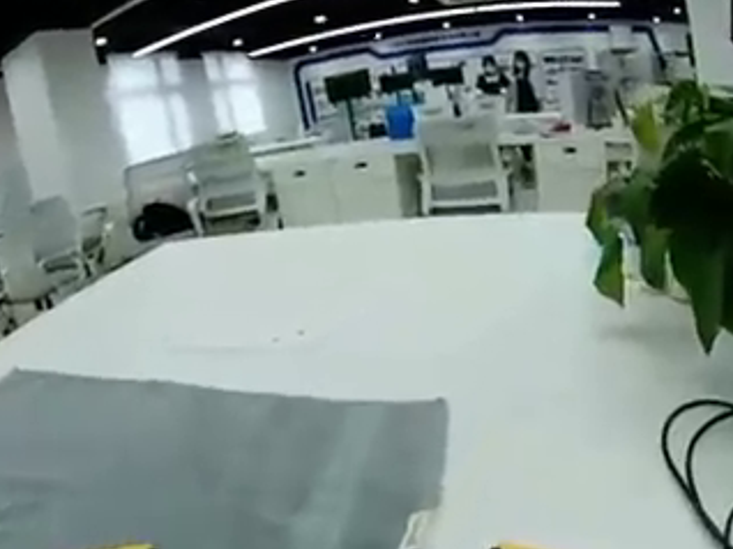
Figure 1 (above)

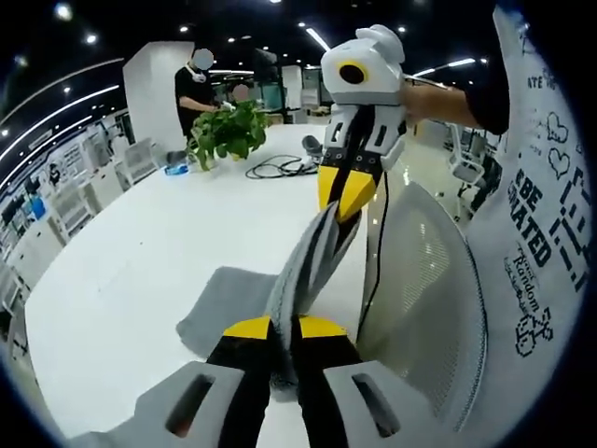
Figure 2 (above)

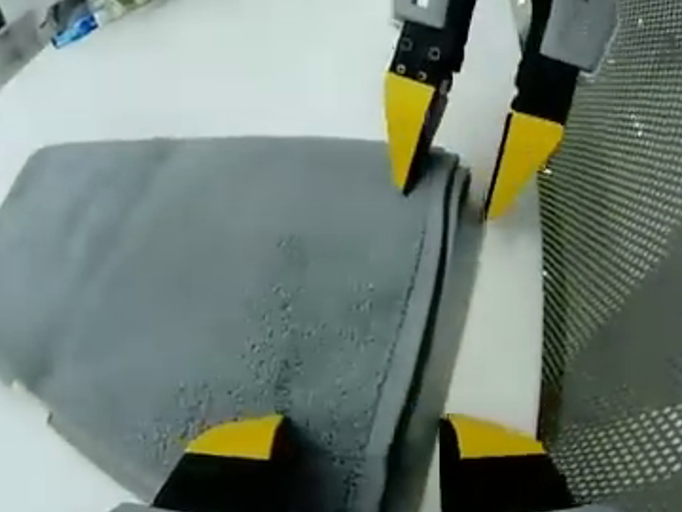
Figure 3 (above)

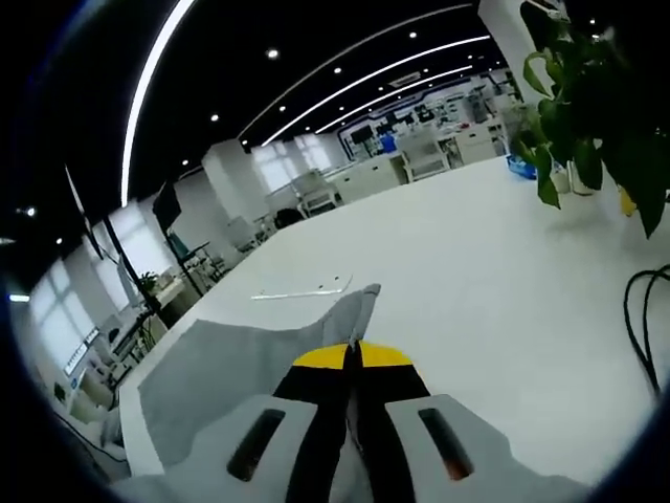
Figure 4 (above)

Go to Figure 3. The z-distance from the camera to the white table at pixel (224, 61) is 33 cm.
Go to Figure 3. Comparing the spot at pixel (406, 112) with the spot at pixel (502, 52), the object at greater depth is the spot at pixel (502, 52).
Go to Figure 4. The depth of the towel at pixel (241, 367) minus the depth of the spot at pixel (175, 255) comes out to -129 cm.
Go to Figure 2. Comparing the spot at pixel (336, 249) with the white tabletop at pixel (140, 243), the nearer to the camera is the spot at pixel (336, 249).
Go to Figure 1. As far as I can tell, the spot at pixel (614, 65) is 540 cm from the camera.
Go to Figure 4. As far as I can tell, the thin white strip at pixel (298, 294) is 44 cm from the camera.
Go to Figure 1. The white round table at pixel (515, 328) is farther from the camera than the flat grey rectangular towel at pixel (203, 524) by 24 cm.
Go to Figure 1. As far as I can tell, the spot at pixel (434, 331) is 59 cm from the camera.
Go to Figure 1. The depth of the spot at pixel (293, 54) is 624 cm.
